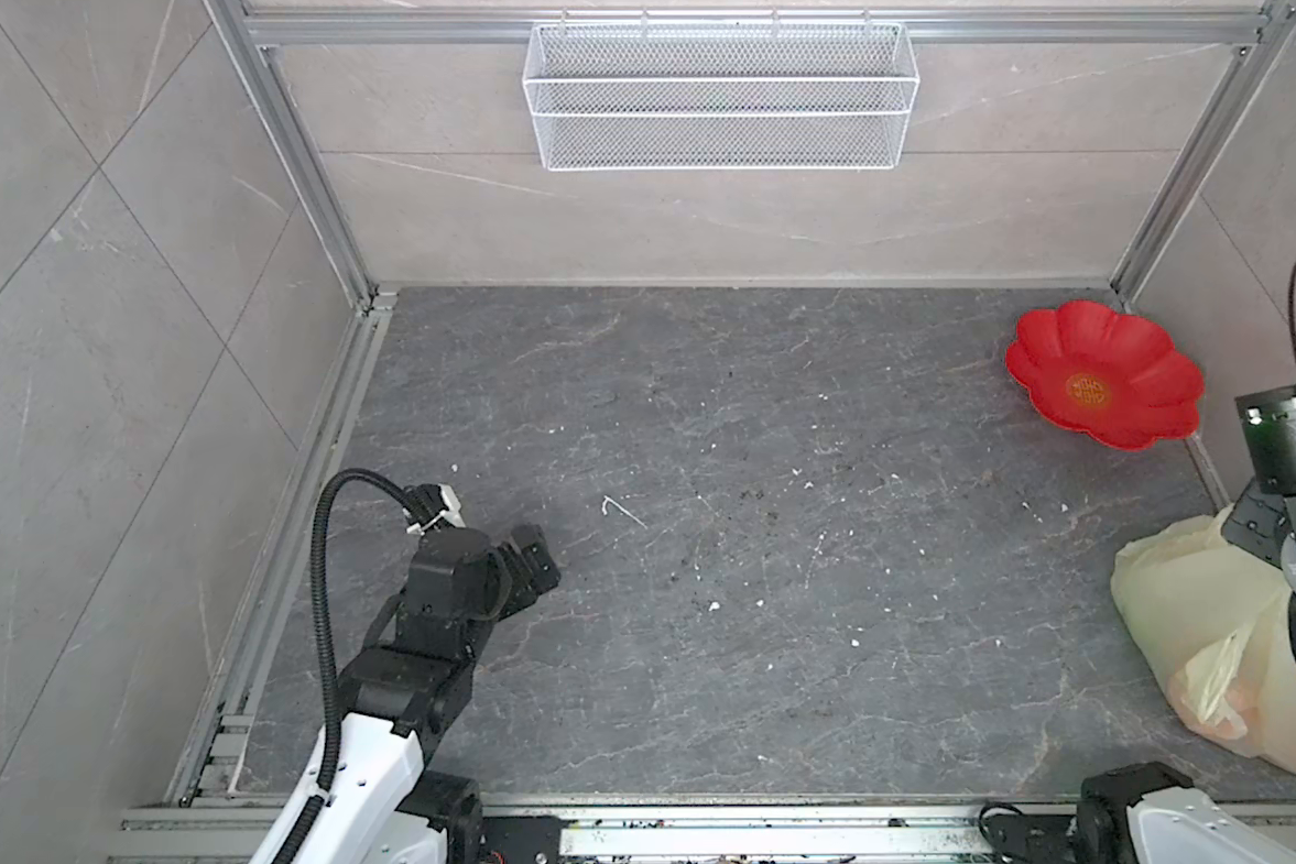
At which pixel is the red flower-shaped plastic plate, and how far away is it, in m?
(1112, 376), 1.124 m
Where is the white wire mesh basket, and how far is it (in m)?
(843, 105), 0.898 m
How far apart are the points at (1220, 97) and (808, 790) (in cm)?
95.3
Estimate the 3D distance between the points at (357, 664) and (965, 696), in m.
0.611
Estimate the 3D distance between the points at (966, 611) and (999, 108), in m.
0.626
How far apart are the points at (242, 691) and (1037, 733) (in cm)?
84.7
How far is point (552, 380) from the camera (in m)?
1.120
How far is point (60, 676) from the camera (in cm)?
69.9
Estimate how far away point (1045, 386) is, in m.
1.101
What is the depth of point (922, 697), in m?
0.850
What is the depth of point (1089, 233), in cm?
119.2
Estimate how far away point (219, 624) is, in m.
0.908
